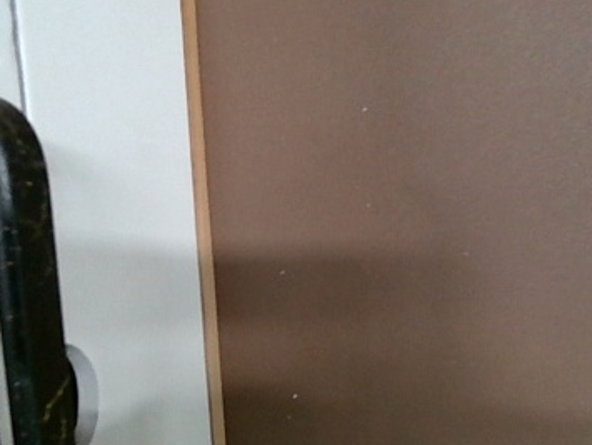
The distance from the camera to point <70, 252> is 197 mm.
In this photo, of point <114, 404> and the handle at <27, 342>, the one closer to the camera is the handle at <27, 342>.
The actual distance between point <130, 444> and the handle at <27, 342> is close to 114 mm.
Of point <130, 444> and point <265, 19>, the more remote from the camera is point <265, 19>.
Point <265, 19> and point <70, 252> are 134 mm apart.
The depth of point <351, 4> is 262 mm.
